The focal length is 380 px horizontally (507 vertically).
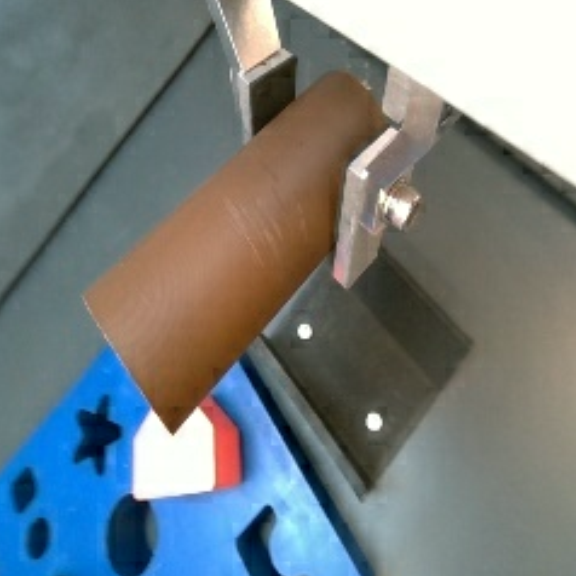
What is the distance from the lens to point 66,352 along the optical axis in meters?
0.380

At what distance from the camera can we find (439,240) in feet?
1.024

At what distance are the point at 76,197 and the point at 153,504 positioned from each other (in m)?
0.280

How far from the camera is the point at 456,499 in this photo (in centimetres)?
26.6

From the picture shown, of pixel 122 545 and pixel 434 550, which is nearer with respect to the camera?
pixel 434 550

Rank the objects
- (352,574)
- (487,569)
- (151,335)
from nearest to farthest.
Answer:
(151,335) → (352,574) → (487,569)

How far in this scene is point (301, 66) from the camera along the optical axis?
389 mm

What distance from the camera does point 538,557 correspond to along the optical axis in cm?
24.7

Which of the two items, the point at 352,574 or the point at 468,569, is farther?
the point at 468,569

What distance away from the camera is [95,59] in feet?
1.288

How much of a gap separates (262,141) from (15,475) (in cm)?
31.3

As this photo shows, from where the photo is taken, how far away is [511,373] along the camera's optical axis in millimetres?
276

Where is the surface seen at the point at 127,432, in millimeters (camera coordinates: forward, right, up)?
(287, -123, -83)

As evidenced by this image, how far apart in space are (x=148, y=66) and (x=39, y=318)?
0.236 meters

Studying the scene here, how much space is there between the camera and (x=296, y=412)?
30.7 centimetres

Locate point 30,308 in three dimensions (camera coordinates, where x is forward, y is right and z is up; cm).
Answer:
(40.5, -28.1, -1.7)

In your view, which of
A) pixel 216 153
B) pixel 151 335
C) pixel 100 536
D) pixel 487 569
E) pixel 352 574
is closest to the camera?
pixel 151 335

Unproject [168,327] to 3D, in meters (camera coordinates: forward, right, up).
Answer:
(0.108, -0.034, -0.009)

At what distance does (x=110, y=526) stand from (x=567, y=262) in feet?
1.222

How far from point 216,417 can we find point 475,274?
0.214m

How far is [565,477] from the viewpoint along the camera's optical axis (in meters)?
0.254

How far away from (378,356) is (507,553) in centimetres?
12.8

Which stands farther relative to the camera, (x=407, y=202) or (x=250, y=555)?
(x=250, y=555)
